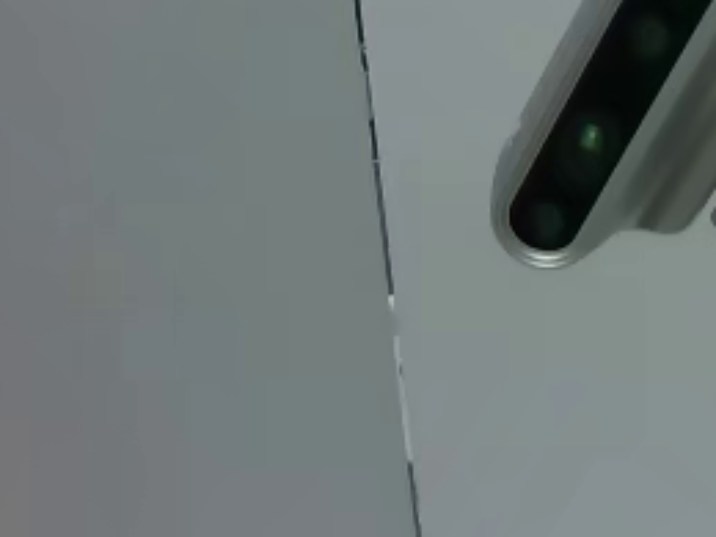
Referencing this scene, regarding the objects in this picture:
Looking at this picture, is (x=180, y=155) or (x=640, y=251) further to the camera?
(x=640, y=251)

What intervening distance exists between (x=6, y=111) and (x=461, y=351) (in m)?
0.368

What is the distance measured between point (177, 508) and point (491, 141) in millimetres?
306

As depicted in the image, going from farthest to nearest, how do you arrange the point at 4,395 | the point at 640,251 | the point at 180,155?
the point at 640,251
the point at 180,155
the point at 4,395

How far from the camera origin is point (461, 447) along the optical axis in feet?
3.089

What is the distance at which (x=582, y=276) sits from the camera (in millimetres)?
914

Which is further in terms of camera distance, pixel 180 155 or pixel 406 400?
pixel 406 400

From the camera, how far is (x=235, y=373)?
30.90 inches

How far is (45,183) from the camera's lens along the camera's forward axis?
2.175ft

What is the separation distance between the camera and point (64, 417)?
657 millimetres

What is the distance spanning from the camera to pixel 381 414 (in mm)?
929

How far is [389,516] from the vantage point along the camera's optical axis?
92.1 centimetres

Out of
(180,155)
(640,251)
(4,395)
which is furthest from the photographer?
(640,251)

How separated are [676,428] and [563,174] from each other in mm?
550

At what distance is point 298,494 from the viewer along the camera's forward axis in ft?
2.720

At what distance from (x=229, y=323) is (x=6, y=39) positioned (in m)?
0.192

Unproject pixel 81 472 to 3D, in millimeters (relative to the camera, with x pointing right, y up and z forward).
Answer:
(-107, -79, 663)

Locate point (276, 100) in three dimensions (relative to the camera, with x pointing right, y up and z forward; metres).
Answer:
(-0.042, 0.086, 0.858)

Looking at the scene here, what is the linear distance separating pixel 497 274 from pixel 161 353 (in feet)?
0.864

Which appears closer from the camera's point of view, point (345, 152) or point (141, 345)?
point (141, 345)

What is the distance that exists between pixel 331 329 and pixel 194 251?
14.0cm

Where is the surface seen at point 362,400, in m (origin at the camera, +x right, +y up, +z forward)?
(0.002, -0.071, 0.909)

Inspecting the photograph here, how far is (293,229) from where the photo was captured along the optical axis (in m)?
0.856
